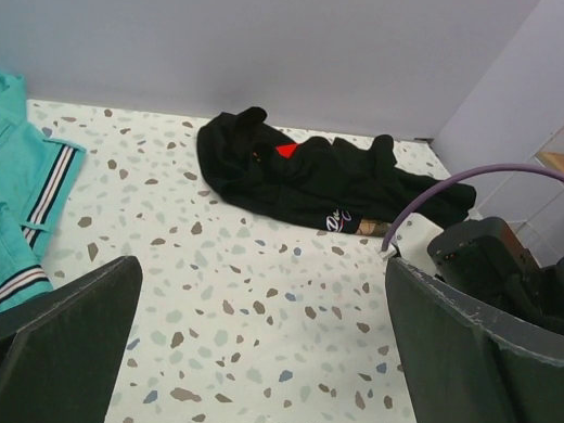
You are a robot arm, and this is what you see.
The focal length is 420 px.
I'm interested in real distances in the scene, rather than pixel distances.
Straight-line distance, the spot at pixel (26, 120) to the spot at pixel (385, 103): 66.9 cm.
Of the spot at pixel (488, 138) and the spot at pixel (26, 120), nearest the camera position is the spot at pixel (26, 120).
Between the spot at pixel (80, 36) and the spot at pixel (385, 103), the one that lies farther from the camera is the spot at pixel (385, 103).
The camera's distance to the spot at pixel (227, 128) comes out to 69.9 cm.
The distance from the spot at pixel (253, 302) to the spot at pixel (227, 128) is 30.5 cm.
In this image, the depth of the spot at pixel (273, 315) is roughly 53.3 cm.
